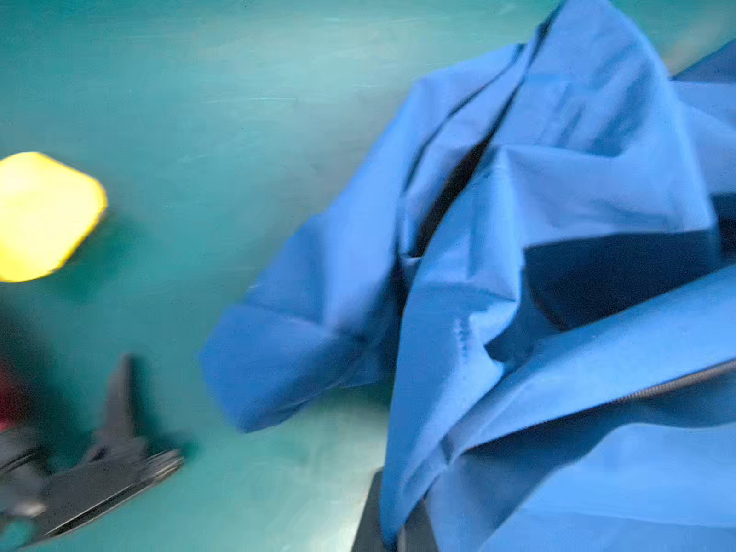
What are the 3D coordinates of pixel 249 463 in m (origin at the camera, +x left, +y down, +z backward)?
(0.072, 0.108, -0.188)

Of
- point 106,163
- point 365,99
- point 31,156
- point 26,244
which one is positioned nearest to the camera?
point 26,244

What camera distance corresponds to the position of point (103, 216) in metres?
0.23

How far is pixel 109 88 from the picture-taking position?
0.855 ft

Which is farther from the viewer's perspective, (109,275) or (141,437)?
(109,275)

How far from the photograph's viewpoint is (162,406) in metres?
0.19

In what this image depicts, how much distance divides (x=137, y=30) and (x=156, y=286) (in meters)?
0.20

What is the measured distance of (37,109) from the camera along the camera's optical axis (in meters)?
0.25

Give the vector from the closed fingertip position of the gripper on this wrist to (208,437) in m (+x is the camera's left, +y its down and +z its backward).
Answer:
(0.103, 0.034, -0.101)

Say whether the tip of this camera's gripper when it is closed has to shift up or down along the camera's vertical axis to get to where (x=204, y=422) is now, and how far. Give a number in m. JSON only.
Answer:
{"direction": "down", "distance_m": 0.027}

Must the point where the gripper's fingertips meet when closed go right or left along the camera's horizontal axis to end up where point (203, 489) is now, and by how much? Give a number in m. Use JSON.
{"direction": "left", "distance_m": 0.103}

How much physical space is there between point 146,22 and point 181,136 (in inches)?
4.10

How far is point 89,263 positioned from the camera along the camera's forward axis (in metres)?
0.22

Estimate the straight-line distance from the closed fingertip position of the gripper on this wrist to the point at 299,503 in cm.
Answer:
12.7

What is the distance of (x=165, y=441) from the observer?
188 millimetres

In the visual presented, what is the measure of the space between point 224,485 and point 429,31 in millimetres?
389

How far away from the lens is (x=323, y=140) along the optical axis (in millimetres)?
264

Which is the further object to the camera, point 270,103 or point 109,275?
point 270,103

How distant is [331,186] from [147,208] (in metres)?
0.13

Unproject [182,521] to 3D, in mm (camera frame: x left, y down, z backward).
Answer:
(106, 133, -176)

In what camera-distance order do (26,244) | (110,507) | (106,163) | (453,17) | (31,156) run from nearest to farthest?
(110,507), (26,244), (31,156), (106,163), (453,17)

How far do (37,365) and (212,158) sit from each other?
0.16m

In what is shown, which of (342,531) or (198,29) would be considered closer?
(342,531)

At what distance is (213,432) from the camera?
192mm

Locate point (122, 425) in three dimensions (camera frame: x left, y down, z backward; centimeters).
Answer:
(13.7, 7.9, -17.8)

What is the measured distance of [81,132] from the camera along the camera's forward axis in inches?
9.73

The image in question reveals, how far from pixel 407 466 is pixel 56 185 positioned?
254 mm
